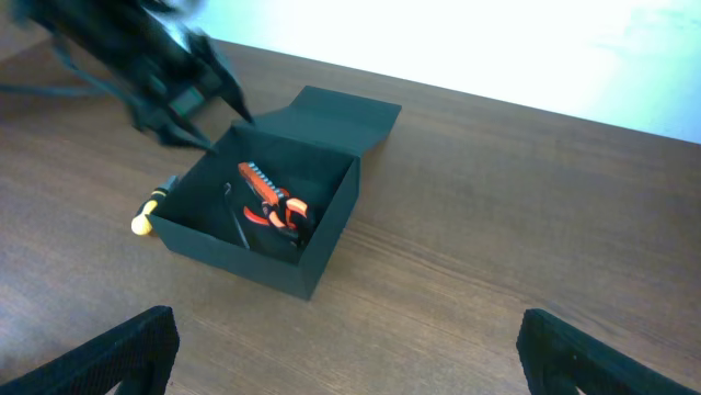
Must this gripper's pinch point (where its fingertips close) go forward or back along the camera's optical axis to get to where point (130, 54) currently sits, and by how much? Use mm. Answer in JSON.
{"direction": "forward", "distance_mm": 190}

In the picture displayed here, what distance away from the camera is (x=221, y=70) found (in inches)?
12.96

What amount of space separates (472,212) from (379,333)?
0.741 ft

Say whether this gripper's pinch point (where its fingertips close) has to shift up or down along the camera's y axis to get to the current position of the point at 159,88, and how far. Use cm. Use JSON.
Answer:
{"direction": "up", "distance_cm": 13.0}

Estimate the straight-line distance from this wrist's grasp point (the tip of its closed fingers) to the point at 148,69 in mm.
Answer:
299

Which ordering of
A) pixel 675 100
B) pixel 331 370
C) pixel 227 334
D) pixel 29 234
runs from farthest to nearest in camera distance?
1. pixel 675 100
2. pixel 29 234
3. pixel 227 334
4. pixel 331 370

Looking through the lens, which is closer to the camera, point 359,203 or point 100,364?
point 100,364

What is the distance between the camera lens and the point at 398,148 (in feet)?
1.983

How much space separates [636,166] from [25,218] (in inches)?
37.14

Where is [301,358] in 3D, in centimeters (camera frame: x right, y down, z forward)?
(-4.9, 17.5, 38.3)

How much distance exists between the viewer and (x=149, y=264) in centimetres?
45.7

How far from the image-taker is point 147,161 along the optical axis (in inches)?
23.01

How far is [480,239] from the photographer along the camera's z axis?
482mm

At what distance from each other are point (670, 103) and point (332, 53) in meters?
0.622

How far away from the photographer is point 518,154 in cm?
59.5

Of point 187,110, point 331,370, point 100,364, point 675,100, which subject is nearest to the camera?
point 100,364

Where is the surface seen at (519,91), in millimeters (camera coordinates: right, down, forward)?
(328, -199, 672)

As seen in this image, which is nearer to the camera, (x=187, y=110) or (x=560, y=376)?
(x=560, y=376)

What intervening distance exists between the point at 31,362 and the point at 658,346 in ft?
2.253

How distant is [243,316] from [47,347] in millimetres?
215

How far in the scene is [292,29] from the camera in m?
0.768

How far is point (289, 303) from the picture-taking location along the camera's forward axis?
42.3 cm

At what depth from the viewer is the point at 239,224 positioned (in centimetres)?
49.4

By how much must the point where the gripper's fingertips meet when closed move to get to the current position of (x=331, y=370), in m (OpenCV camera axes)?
(-0.017, 0.149, 0.280)

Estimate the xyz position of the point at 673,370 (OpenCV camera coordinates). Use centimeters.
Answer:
(34.5, 18.4, 37.4)

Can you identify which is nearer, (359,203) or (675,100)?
(359,203)

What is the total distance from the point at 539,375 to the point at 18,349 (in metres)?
0.525
